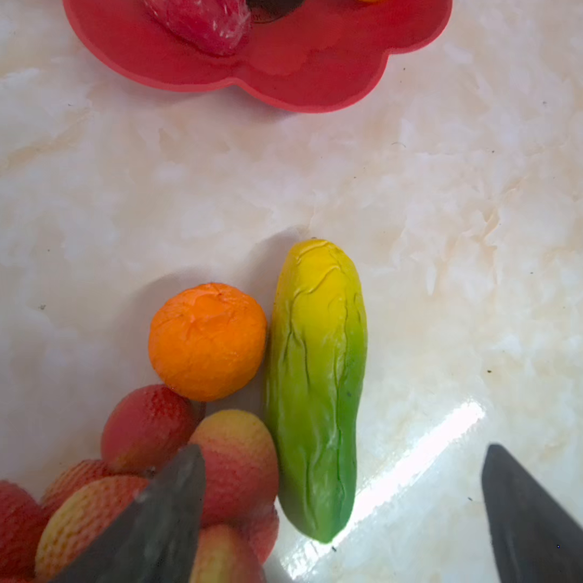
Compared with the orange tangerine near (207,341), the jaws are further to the right in the image.
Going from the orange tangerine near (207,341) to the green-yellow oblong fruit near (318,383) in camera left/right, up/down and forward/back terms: 45 millimetres to the right, 18 millimetres down and 5 millimetres forward.
